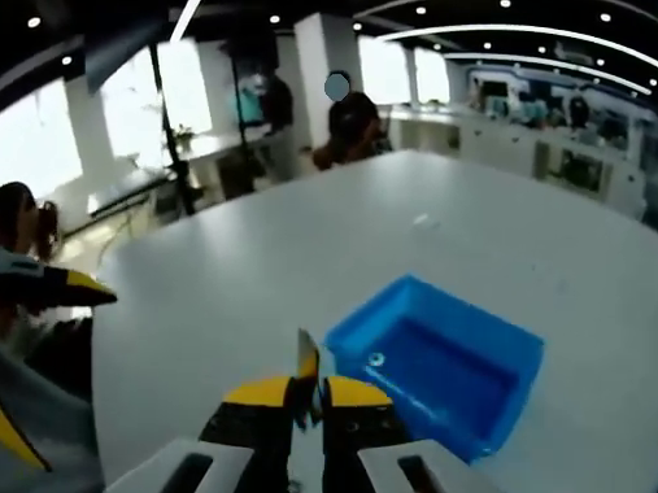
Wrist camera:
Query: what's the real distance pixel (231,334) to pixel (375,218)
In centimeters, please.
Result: 35.8 cm
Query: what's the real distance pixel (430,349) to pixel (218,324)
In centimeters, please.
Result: 25.2 cm
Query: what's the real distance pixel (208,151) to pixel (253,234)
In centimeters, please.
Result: 187.3 cm
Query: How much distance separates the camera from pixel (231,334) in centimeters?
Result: 30.5 cm
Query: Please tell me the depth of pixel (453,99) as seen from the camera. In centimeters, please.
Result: 499.1 cm
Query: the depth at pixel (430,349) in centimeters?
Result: 26.1 cm
